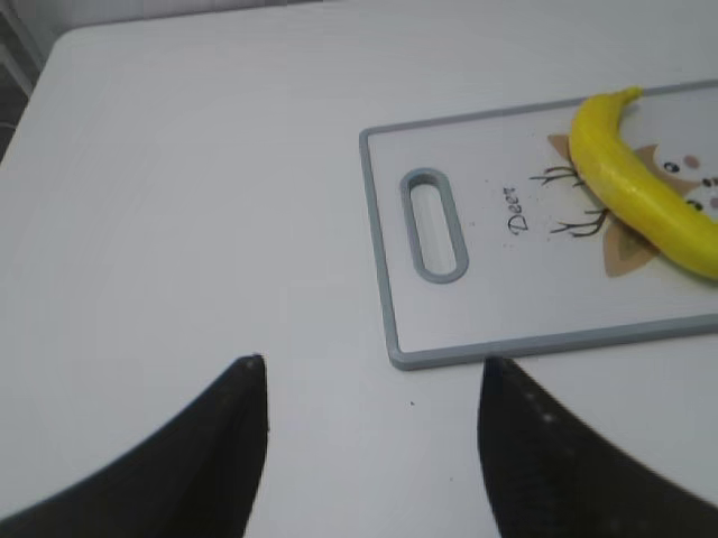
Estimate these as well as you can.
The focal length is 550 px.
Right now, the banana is 33.2 cm from the gripper tips.
